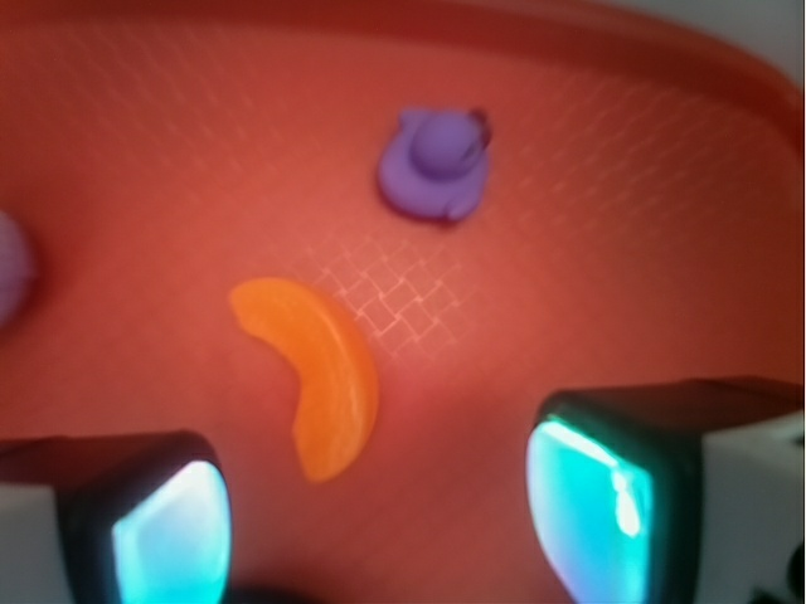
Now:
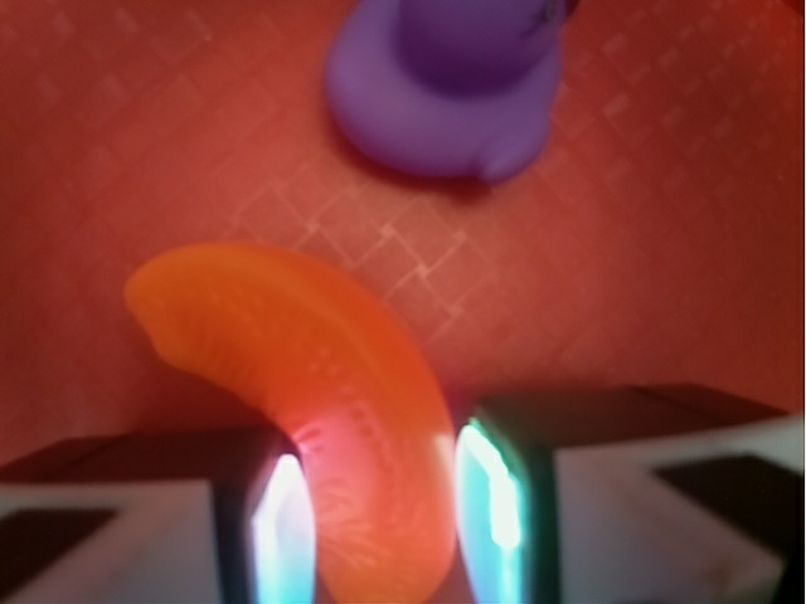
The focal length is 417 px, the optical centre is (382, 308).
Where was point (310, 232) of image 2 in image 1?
[366, 241]
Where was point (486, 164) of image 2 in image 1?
[449, 212]
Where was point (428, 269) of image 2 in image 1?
[425, 262]
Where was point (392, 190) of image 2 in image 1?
[407, 223]
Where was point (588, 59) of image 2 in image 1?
[510, 158]
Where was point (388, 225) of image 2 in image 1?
[405, 239]
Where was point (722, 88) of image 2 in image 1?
[592, 169]
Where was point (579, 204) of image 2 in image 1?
[504, 232]
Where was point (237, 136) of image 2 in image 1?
[332, 195]
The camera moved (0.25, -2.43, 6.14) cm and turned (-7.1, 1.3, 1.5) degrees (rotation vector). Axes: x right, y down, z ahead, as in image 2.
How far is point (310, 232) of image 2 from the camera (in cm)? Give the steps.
In image 1: (366, 241)
Lens distortion: small
Without the rotation = (366, 241) rotated by (7.1, -1.3, -1.5) degrees = (353, 187)
Shift in y = 187 - 232 = -45 px
Pixels from centre = 187 - 308 = -121 px
Depth = (focal length * move down - pixels from centre * move ahead) / shift = (417 * (-2.43) - (-121) * 6.14) / (-45) = (-1013.31 - (-742.94)) / (-45) = -270.37 / (-45) = 6.0 cm
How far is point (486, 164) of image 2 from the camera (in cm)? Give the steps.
In image 1: (449, 212)
Lens distortion: small
Without the rotation = (449, 212) rotated by (7.1, -1.3, -1.5) degrees = (438, 154)
Shift in x = 438 - 486 = -48 px
Pixels from centre = 438 - 382 = 56 px
Depth = (focal length * move right - pixels from centre * move ahead) / shift = (417 * 0.25 - 56 * 6.14) / (-48) = (104.25 - 343.84) / (-48) = -239.59 / (-48) = 5.0 cm
